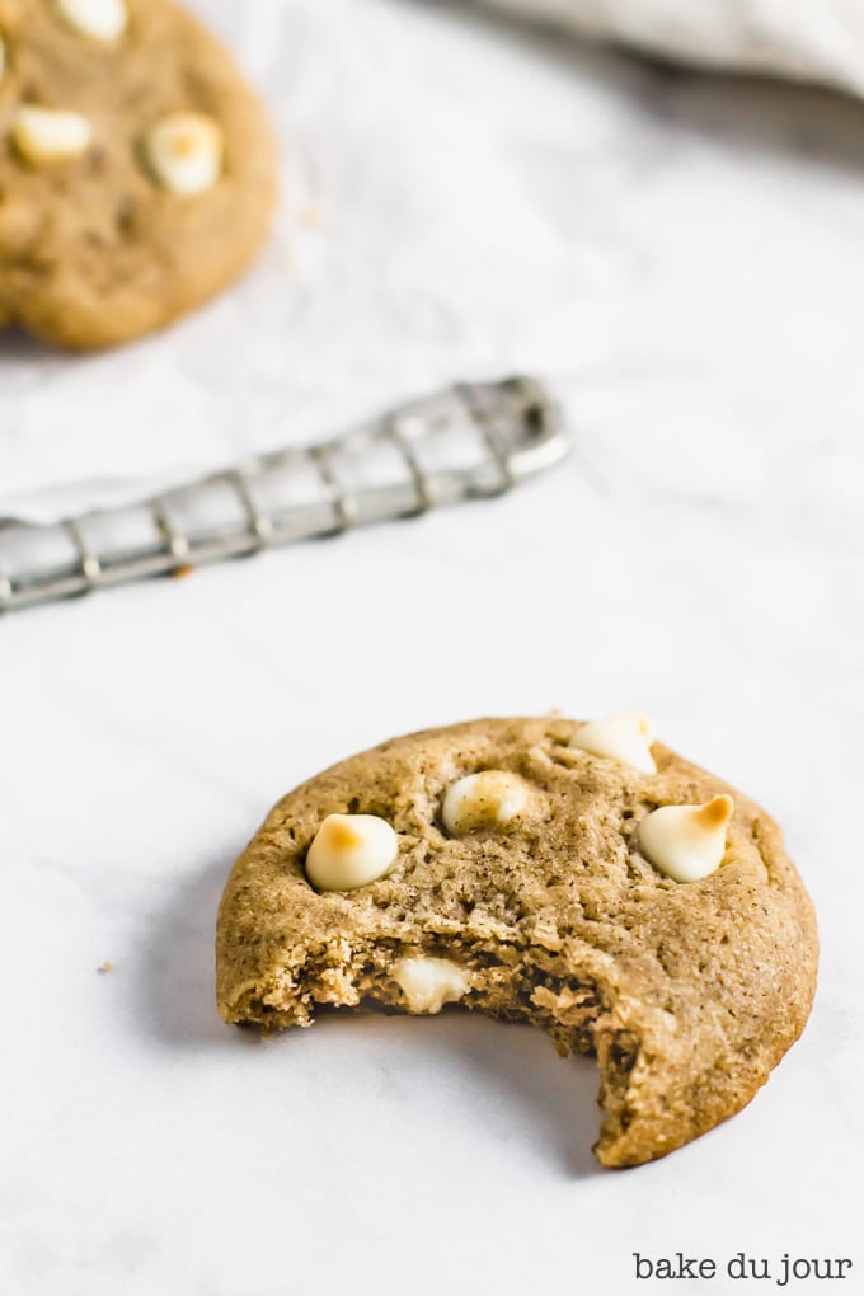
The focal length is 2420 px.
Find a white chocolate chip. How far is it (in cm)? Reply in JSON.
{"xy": [686, 839], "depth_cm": 29.7}
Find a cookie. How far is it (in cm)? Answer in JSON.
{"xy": [538, 911], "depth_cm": 29.2}
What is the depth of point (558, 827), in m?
0.30
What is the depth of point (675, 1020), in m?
0.28
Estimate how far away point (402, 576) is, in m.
0.37
